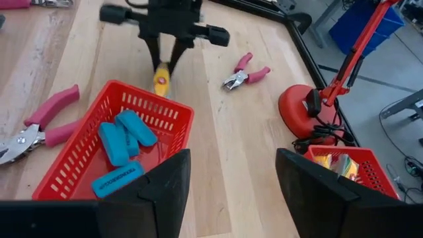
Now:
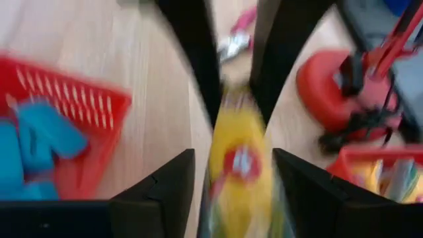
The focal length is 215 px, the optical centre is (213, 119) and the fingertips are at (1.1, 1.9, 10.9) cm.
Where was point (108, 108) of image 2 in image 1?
[173, 117]
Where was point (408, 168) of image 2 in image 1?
[345, 159]
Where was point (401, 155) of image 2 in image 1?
[342, 151]
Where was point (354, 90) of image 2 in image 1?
[315, 113]
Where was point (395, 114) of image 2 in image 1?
[340, 127]
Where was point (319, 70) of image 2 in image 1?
[293, 99]
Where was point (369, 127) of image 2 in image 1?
[325, 136]
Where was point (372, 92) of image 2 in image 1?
[326, 114]
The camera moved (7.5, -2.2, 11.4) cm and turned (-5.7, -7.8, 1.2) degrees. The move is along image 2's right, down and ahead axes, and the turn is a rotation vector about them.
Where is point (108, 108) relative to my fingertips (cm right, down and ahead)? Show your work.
Match in image 1: (173, 117)
Lens distortion: small
With the camera's turn undone = (173, 117) rotated by (5.7, 7.8, -1.2) degrees = (202, 96)
Parallax in x = 202 − 108 = 94 px
Pixels from centre = 202 − 213 = -11 px
Depth = (focal length × move right − pixels from centre × move ahead) / parallax = (215 × 7.5 − (-11) × 11.4) / 94 = (1612.5 − (-125.4)) / 94 = 1737.9 / 94 = 18.5 cm
Right of the camera = (x − centre x) × depth / focal length = (108 − 213) × 18.5 / 215 = -9.0 cm
Down from the camera = (y − centre y) × depth / focal length = (108 − 119) × 18.5 / 215 = -0.9 cm
From the fingertips = (right, down, depth) − fingertips = (-9.0, -0.9, 18.5) − (1.1, 1.9, 10.9) = (-10.1, -2.8, 7.6) cm
Between the fingers? no
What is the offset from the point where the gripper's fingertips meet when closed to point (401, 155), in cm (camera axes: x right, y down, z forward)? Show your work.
Match in image 1: (342, 151)
Lens distortion: small
With the camera's turn undone = (342, 151) rotated by (5.7, 7.8, -1.2) degrees = (385, 128)
Parallax in y = 128 − 155 = -27 px
Pixels from centre = 128 − 119 = 9 px
Depth = (focal length × move down − pixels from centre × move ahead) / parallax = (215 × (-2.2) − 9 × 11.4) / (-27) = (-473 − 102.6) / (-27) = -575.6 / (-27) = 21.3 cm
Right of the camera ≈ 18.9 cm
Down from the camera ≈ 3.6 cm
From the fingertips = (right, down, depth) − fingertips = (18.9, 3.6, 21.3) − (1.1, 1.9, 10.9) = (17.8, 1.7, 10.4) cm
Between the fingers? no
